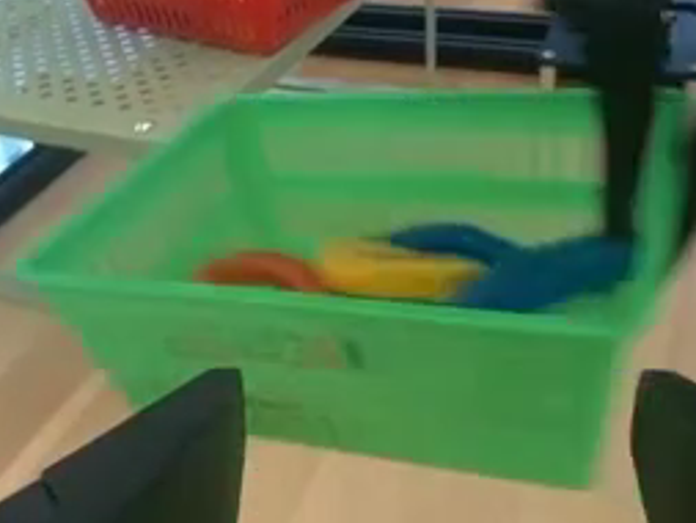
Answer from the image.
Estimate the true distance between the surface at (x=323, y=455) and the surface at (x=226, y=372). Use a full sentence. Taking depth into account, the surface at (x=323, y=455) and the surface at (x=226, y=372) are 321mm apart.
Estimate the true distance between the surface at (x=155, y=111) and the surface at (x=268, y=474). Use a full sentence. Taking depth into account, the surface at (x=155, y=111) and the surface at (x=268, y=474) are 176mm apart.
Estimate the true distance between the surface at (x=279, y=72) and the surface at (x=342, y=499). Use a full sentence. Taking depth into account, the surface at (x=279, y=72) and the surface at (x=342, y=499) are 211mm apart.
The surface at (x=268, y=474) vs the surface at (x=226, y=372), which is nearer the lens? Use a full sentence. Comparing the surface at (x=268, y=474) and the surface at (x=226, y=372), the smaller distance from the camera belongs to the surface at (x=226, y=372).
